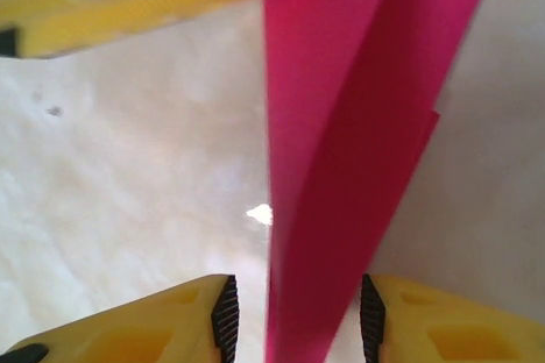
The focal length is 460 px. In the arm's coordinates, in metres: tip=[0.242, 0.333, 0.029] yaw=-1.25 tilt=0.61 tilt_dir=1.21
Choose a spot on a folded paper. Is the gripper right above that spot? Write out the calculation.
Folded paper: at (344, 177)
Where the gripper would land: (333, 268)
Offset right in the picture: about 0.003 m
Offset up in the picture: about 0.022 m
Picture right, in the arm's axes = (cos(yaw), sin(yaw)) = (cos(-1.25), sin(-1.25)) = (0.315, -0.949)
Picture up, in the arm's axes = (-sin(yaw), cos(yaw)) = (0.949, 0.315)
Move = offset right * picture right + offset up * picture up = 0.003 * (0.315, -0.949) + 0.022 * (0.949, 0.315) = (0.022, 0.004) m
Target = tip + move = (0.242, 0.333) + (0.022, 0.004) = (0.264, 0.337) m
Distance to move = sqrt(0.022^2 + 0.004^2) = 0.022 m
Lined up (within 0.02 m)? 0.022 >= 0.02, so no
